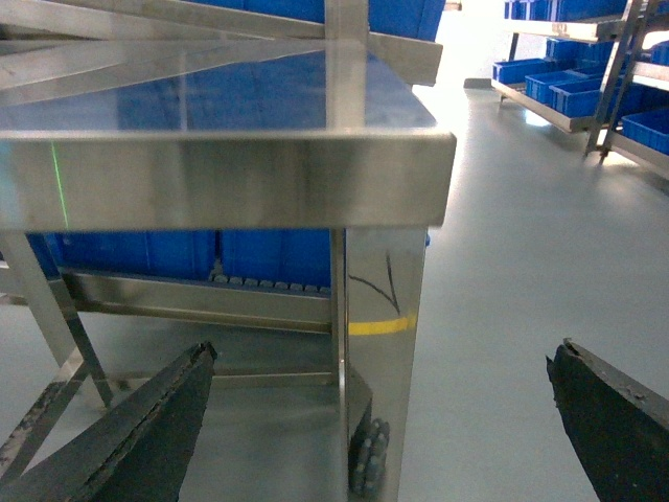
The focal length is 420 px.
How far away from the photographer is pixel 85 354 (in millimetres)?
875

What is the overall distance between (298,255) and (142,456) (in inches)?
34.64

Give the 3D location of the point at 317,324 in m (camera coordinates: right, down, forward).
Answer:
(-0.058, 0.154, 0.982)

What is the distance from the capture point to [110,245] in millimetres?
913

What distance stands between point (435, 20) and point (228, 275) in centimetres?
66.9

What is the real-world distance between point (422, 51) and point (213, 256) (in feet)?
1.996

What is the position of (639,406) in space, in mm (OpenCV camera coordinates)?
(53, 26, 74)

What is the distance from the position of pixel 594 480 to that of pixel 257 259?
2.956 feet

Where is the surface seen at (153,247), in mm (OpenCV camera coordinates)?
(-414, -26, 916)

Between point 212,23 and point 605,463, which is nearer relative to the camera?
point 605,463

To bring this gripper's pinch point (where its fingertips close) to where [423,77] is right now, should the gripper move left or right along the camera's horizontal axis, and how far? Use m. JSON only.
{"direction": "right", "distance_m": 0.134}

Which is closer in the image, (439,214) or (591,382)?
(591,382)

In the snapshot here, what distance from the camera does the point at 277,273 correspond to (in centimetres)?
97.7

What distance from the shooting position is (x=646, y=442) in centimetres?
7.1

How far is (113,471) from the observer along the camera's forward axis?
0.222 ft

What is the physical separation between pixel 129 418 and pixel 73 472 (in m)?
0.012

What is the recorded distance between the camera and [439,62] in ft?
2.323

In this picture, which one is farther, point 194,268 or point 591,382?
point 194,268

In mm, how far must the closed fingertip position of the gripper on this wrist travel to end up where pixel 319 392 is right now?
1008

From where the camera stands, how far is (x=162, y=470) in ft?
0.265

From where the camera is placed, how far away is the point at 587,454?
87 mm

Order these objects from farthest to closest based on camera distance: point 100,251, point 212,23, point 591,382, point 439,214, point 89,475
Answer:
point 100,251 > point 212,23 > point 439,214 > point 591,382 > point 89,475

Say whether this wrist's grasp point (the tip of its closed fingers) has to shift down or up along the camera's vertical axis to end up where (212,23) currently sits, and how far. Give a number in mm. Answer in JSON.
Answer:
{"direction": "up", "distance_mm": 406}

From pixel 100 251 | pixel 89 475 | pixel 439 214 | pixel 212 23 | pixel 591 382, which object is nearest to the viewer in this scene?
pixel 89 475

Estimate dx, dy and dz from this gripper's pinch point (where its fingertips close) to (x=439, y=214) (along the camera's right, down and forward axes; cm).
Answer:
(3.9, -4.5, 10.6)

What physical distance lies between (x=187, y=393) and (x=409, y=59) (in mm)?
745

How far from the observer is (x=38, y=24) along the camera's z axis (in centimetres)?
65.7
